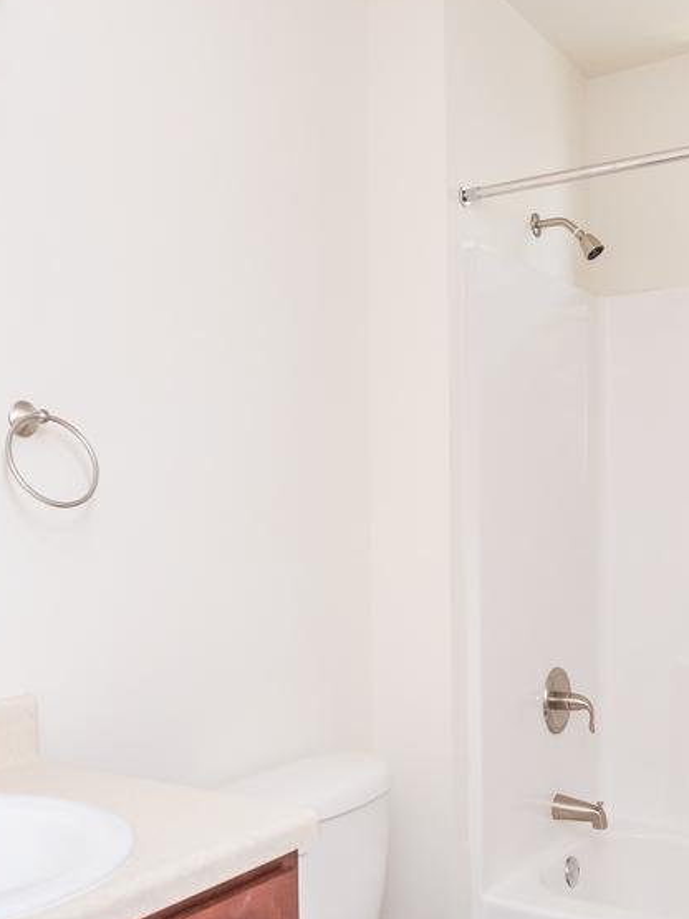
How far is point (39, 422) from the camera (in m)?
1.58
